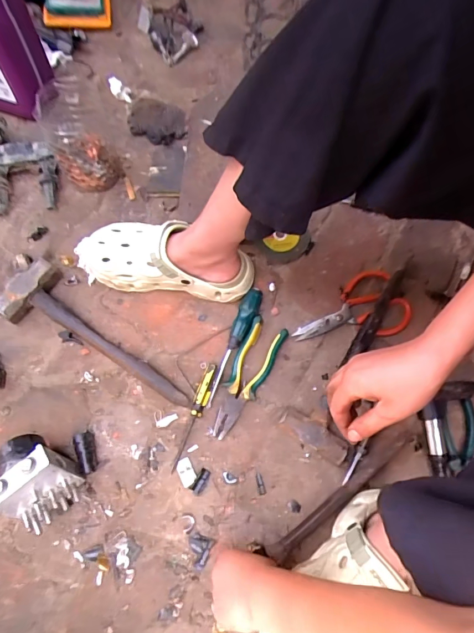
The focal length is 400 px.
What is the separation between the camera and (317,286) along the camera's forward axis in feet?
2.209

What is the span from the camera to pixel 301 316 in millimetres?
653

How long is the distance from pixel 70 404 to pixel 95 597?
0.823 feet

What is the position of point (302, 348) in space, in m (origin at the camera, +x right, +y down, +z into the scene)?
(0.103, 0.052, 0.633)

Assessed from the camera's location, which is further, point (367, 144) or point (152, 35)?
point (152, 35)

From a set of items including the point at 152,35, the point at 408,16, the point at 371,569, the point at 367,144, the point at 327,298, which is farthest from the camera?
the point at 152,35

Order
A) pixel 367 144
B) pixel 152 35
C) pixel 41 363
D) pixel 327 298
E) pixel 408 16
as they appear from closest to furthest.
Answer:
pixel 408 16, pixel 367 144, pixel 41 363, pixel 327 298, pixel 152 35

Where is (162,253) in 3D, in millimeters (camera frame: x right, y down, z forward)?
(-106, -91, 568)

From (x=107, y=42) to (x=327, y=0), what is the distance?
70.8 cm

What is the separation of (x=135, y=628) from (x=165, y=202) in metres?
0.630

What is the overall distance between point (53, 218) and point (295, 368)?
474 mm

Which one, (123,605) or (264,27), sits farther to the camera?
(264,27)

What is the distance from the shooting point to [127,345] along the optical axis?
63.0 cm

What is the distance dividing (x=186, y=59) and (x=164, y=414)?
0.682 m

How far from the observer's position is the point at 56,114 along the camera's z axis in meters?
0.624

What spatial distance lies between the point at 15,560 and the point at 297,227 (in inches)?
21.77

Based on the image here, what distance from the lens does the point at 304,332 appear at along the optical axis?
64.0cm

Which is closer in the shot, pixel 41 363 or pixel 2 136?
pixel 41 363

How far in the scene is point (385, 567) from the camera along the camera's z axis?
42.0cm

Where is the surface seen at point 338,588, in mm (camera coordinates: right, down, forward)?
(85, 228, 333)

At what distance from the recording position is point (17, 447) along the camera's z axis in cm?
50.5

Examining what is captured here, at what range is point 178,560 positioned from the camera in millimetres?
536

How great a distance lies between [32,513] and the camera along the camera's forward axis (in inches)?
19.55
